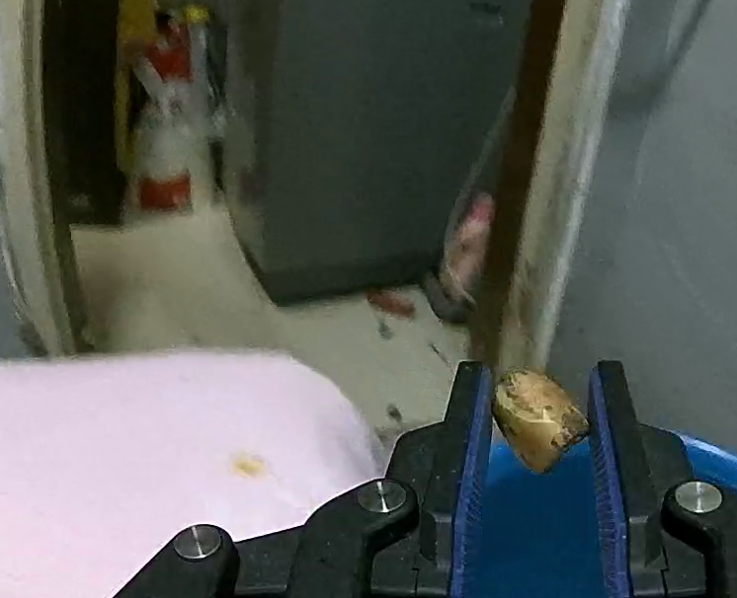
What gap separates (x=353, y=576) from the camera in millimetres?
71

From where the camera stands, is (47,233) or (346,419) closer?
(346,419)

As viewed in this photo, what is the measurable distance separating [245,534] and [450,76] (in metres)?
1.007

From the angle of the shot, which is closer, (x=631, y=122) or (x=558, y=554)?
(x=558, y=554)

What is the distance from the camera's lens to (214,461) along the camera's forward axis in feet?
0.768

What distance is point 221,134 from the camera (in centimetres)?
153.7

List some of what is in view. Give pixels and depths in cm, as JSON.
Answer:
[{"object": "pink tabletop", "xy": [37, 468], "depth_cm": 22.1}, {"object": "brown scrap", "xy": [539, 417], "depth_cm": 11.3}]

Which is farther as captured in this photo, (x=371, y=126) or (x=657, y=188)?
(x=371, y=126)

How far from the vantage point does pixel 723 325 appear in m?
0.690

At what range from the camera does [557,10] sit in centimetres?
72.7

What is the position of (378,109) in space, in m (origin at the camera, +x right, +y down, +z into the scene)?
(0.011, -0.337, 1.054)

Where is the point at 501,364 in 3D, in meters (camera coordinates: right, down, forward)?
(0.221, 0.112, 1.003)

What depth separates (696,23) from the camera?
65.1 cm

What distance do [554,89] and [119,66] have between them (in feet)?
3.555

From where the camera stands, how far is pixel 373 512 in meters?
0.082

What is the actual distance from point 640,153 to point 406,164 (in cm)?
46.7

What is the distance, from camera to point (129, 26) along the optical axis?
1323 mm

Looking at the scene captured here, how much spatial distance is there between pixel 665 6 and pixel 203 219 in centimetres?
120.4
